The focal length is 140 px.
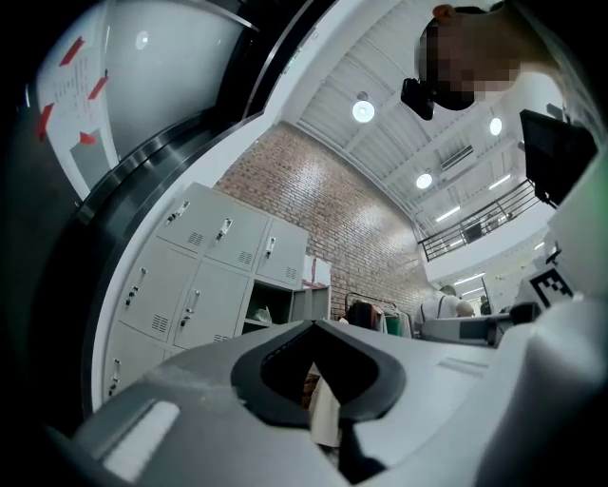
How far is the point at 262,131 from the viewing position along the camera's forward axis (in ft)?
6.839

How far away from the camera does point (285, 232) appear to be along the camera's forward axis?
0.978 m

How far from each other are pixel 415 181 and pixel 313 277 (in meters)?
5.003

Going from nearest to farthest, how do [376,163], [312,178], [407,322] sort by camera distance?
[407,322] < [312,178] < [376,163]

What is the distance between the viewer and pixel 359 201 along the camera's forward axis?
276.2 cm

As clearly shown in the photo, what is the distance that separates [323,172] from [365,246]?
5.112ft

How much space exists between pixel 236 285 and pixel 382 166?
489.7cm

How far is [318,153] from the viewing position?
2822mm

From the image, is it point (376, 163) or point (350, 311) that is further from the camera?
point (376, 163)

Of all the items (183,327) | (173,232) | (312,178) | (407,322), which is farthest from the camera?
(312,178)

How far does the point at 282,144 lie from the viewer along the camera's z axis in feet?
7.453

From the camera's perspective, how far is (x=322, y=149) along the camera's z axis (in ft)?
9.995

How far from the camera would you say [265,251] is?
0.839 meters

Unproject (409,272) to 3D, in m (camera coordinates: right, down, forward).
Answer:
(2.299, 0.597, 2.759)

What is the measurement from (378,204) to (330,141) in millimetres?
2102

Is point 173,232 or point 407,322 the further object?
point 407,322

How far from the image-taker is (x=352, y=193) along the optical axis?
2744mm

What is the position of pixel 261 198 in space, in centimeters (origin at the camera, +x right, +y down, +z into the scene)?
(-49.8, -53.0, 152.1)

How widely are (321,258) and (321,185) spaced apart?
4.390 ft

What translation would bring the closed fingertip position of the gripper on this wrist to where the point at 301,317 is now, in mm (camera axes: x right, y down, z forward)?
(-33, 323, 598)

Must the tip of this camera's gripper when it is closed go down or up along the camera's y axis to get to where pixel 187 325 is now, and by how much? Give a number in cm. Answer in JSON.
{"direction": "down", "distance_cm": 29.9}

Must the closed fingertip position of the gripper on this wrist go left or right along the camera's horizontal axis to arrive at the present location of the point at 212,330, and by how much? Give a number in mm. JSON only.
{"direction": "left", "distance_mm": 432}

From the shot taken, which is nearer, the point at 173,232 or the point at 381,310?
the point at 173,232

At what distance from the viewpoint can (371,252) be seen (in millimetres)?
2198

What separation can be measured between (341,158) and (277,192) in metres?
2.763

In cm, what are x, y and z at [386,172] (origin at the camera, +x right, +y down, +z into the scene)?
(252.9, -231.8, 392.3)

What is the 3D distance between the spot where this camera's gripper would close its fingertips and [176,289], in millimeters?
737
